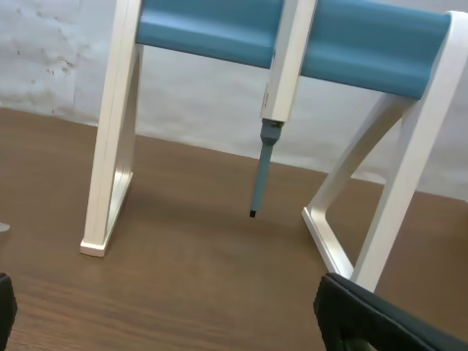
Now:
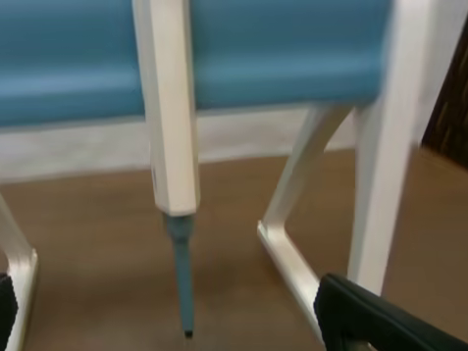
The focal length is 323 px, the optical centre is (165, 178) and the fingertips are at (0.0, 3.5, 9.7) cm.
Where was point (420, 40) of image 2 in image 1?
[459, 63]
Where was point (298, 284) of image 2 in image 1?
[327, 248]
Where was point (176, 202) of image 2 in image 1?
[276, 112]
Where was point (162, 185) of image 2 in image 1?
[271, 101]
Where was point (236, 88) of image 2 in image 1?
[331, 64]
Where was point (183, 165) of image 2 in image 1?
[289, 94]
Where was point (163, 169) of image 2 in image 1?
[276, 90]
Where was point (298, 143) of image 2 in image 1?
[352, 142]
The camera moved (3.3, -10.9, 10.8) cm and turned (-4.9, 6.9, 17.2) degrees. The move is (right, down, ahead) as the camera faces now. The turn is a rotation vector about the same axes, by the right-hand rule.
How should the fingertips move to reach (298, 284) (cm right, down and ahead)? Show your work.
In image 1: (327, 248)
Lens distortion: small
With the camera's turn undone = (327, 248) rotated by (4.9, -6.9, -17.2) degrees = (289, 175)
Shift in y = 175 - 284 = -109 px
Pixels from centre = 175 - 178 = -3 px
Depth = (focal length * move down - pixels from centre * move ahead) / shift = (323 * (-10.9) - (-3) * 10.8) / (-109) = (-3520.7 - (-32.4)) / (-109) = -3488.3 / (-109) = 32.0 cm
Right of the camera ≈ 13.4 cm
Down from the camera ≈ 10.6 cm
From the fingertips = (right, down, depth) - fingertips = (13.4, 10.6, 32.0) - (0.0, 3.5, 9.7) = (13.4, 7.1, 22.3) cm
Would the fingertips close on that exact spot? no
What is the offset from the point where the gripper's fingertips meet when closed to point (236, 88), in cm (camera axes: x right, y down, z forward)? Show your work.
In image 1: (331, 64)
Lens distortion: small
With the camera's turn undone = (331, 64) rotated by (4.9, -6.9, -17.2) degrees = (246, 0)
Shift in y = 0 - 88 = -88 px
Pixels from centre = 0 - 178 = -178 px
Depth = (focal length * move down - pixels from centre * move ahead) / shift = (323 * (-10.9) - (-178) * 10.8) / (-88) = (-3520.7 - (-1922.4)) / (-88) = -1598.3 / (-88) = 18.2 cm
Right of the camera = (x - centre x) * depth / focal length = (236 - 165) * 18.2 / 323 = 4.0 cm
Down from the camera = (y - centre y) * depth / focal length = (88 - 178) * 18.2 / 323 = -5.1 cm
From the fingertips = (right, down, depth) - fingertips = (4.0, -5.1, 18.2) - (0.0, 3.5, 9.7) = (4.0, -8.6, 8.5) cm
Would the fingertips close on that exact spot? no
